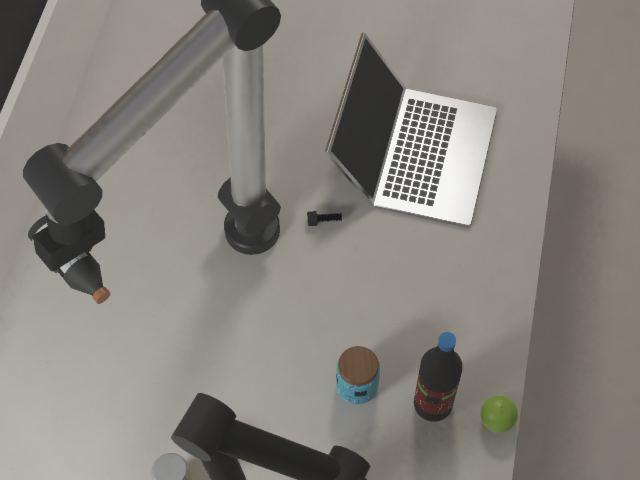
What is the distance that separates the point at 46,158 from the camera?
1782 mm

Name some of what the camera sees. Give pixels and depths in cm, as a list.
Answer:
- laptop [409, 143]: 248.9 cm
- jar [357, 375]: 212.6 cm

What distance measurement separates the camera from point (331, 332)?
2.285 metres

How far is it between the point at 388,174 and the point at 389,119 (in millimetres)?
129

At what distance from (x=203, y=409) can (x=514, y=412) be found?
0.763m

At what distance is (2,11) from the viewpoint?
9.049 ft

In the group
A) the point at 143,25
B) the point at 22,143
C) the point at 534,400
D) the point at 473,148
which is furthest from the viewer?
the point at 534,400

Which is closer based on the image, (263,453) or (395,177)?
(263,453)

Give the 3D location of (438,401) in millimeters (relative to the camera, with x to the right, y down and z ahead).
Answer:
(218, 298, 2098)

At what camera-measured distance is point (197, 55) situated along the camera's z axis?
69.89 inches

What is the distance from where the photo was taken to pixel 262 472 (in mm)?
2146

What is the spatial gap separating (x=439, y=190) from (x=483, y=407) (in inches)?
19.99

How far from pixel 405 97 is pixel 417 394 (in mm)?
736

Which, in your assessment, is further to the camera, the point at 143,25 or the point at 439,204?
the point at 143,25

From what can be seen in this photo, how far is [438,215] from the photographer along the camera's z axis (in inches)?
94.55

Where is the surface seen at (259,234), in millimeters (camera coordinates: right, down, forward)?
(-125, -11, 2352)

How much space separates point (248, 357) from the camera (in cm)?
226.0

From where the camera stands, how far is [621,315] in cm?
316.0
